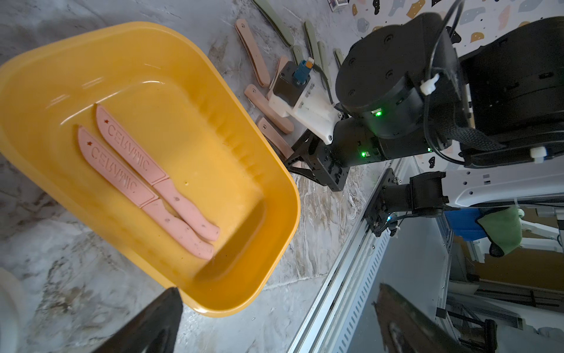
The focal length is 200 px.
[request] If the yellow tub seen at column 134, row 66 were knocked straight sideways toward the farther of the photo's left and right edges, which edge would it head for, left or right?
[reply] right
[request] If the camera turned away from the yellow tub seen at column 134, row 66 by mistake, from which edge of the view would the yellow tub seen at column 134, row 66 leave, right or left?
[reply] left
